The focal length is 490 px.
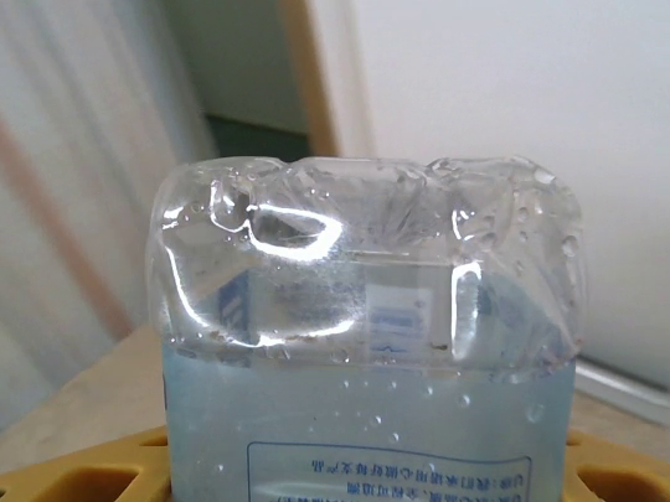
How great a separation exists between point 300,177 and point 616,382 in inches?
23.24

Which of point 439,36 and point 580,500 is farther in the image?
point 439,36

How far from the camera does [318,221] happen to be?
6.3cm

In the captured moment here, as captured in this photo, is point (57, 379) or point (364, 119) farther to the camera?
point (57, 379)

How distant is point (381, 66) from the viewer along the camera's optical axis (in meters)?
0.593

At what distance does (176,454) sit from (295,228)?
0.032 metres

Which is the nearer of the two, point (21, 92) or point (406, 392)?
point (406, 392)

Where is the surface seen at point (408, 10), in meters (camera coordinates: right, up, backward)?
(0.080, 0.258, -0.526)

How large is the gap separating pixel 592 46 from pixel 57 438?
746 mm

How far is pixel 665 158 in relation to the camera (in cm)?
43.4

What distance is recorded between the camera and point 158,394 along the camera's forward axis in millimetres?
652

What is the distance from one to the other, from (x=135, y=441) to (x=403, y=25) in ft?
1.805

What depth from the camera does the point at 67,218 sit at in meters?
0.708

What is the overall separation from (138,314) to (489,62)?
66.8 cm

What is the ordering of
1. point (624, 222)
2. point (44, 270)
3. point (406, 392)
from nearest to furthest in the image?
point (406, 392) → point (624, 222) → point (44, 270)

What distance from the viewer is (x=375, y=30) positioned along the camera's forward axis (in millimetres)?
569

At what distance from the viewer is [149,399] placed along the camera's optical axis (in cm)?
64.7

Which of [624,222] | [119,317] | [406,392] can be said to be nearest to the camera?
[406,392]

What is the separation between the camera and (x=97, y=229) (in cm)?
74.5

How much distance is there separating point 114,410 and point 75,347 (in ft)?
0.585

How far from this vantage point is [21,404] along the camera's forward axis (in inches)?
28.71

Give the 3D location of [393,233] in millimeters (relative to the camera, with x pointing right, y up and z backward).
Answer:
(7, 2, -61)

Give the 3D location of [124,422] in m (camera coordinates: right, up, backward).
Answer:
(-0.268, -0.219, -0.627)
